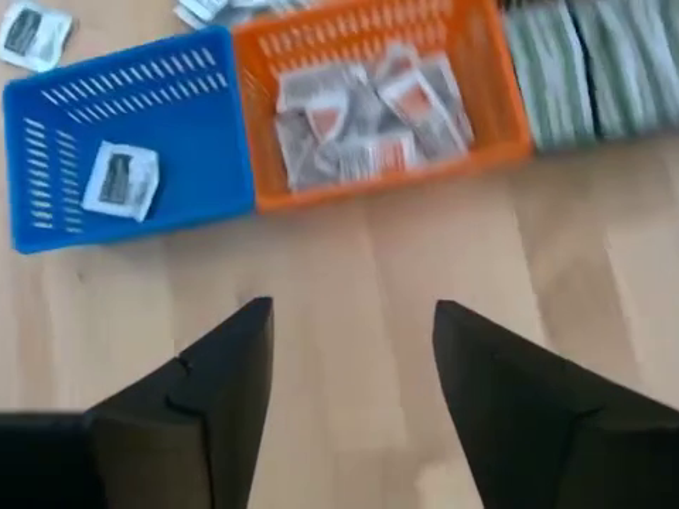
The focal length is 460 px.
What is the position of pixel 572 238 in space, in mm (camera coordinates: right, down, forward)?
(145, -10, 297)

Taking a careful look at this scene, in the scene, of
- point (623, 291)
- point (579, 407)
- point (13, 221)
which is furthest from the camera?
point (623, 291)

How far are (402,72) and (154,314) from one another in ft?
0.748

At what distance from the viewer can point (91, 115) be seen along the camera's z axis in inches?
12.30

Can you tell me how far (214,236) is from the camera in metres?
0.313

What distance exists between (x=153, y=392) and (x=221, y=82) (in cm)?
28.5

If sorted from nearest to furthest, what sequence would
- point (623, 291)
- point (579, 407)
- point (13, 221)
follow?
point (579, 407)
point (13, 221)
point (623, 291)

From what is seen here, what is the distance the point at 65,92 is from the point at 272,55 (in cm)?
13.7

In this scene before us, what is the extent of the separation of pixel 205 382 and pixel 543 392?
0.050m

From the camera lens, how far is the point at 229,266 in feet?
1.013

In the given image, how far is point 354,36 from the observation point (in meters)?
0.290

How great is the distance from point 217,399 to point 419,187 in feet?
0.855

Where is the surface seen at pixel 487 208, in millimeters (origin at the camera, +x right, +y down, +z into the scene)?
(94, -29, 303)

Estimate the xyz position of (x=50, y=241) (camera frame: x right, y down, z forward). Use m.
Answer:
(-0.173, -0.008, 0.263)

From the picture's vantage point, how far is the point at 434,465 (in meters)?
0.283

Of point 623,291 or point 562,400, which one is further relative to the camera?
point 623,291

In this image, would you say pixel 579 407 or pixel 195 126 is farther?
pixel 195 126

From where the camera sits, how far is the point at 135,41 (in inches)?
13.44

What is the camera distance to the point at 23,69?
348 millimetres

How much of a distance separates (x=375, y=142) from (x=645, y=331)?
199 mm

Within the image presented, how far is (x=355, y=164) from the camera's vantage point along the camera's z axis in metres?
0.295

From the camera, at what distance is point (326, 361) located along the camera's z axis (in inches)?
11.61
